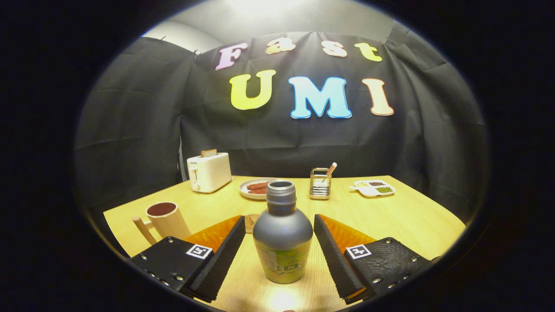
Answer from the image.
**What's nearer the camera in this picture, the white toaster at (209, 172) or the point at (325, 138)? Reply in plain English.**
Of the point at (325, 138) and the white toaster at (209, 172), the one nearer the lens is the white toaster at (209, 172).

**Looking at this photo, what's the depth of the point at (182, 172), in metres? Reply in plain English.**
The point at (182, 172) sits 1.000 metres from the camera.

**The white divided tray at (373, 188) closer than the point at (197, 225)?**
nope

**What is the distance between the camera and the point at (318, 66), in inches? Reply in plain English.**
The point at (318, 66) appears at a camera distance of 24.9 inches.

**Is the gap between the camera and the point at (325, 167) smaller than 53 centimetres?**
nope

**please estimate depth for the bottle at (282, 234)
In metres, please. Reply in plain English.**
The distance from the camera to the bottle at (282, 234) is 0.110 metres.

